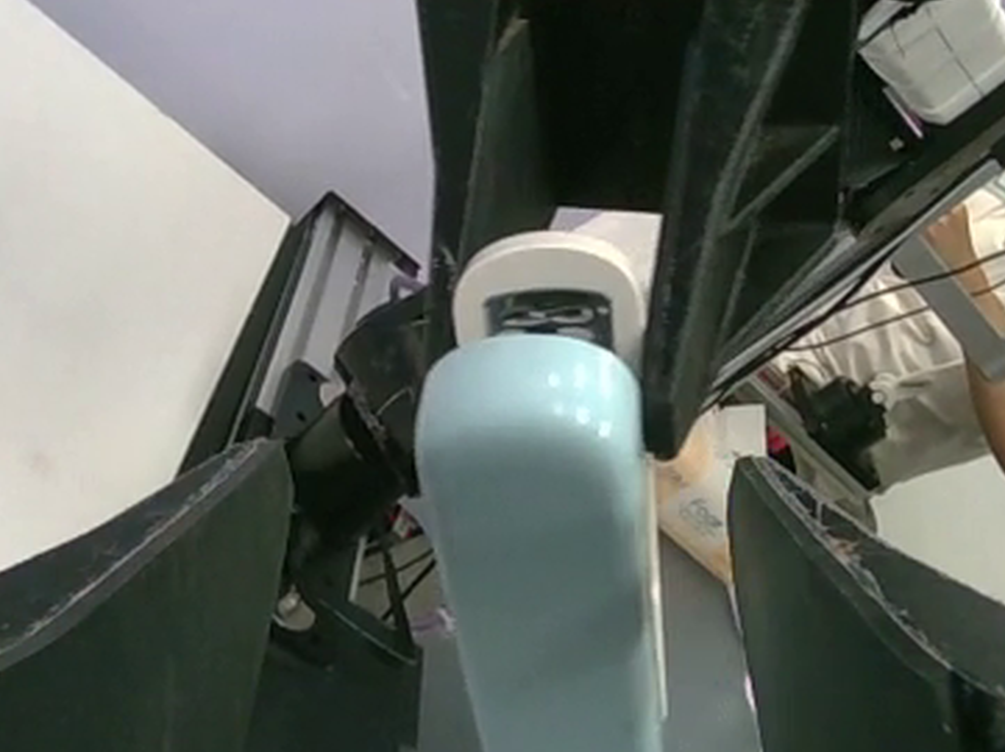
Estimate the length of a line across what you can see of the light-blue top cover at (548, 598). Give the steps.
True span ≈ 2.8 cm
Endpoints: (453, 617), (655, 577)
Span in pixels = √((655 - 453)² + (617 - 577)²) = 206 px
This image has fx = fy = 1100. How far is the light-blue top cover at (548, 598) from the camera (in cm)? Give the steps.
Depth = focal length · true span / span in pixels = 1100 · 2.8 / 206 = 15.0 cm
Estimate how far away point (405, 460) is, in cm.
55.4
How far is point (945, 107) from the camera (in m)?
0.51
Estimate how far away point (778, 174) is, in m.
0.20
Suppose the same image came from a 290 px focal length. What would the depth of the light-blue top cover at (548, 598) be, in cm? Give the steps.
Depth = focal length · true span / span in pixels = 290 · 2.8 / 206 = 3.9 cm
